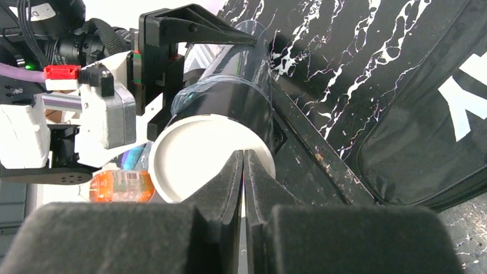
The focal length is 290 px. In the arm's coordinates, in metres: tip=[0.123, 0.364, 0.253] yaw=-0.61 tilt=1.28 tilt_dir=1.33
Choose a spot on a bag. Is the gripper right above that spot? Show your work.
Bag: at (441, 149)
Going straight down, the gripper lands at: (410, 173)
Gap right in the picture ≈ 0.029 m
Gap up in the picture ≈ 0.021 m
Picture right, in the arm's axes = (cos(yaw), sin(yaw)) = (cos(-0.61), sin(-0.61)) = (0.820, -0.573)
Picture up, in the arm's axes = (-sin(yaw), cos(yaw)) = (0.573, 0.820)
Move = gap right × picture right + gap up × picture up = 0.029 × (0.820, -0.573) + 0.021 × (0.573, 0.820) = (0.036, 0.001) m
Goal = tip + move = (0.123, 0.364) + (0.036, 0.001) = (0.159, 0.365) m
Length of the move = √(0.036² + 0.001²) = 0.036 m
Lined up (within 0.02 m)? 0.036 ≥ 0.02, so no
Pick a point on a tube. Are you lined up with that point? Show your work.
Tube: at (20, 73)
Going straight down, the gripper lands at: (410, 173)
Gap right in the picture ≈ -0.155 m
Gap up in the picture ≈ 0.070 m
Picture right, in the arm's axes = (cos(yaw), sin(yaw)) = (cos(-0.61), sin(-0.61)) = (0.820, -0.573)
Picture up, in the arm's axes = (-sin(yaw), cos(yaw)) = (0.573, 0.820)
Move = gap right × picture right + gap up × picture up = -0.155 × (0.820, -0.573) + 0.070 × (0.573, 0.820) = (-0.087, 0.146) m
Goal = tip + move = (0.123, 0.364) + (-0.087, 0.146) = (0.036, 0.510) m
Length of the move = √((-0.087)² + 0.146²) = 0.170 m
Lined up (within 0.02 m)? 0.170 ≥ 0.02, so no
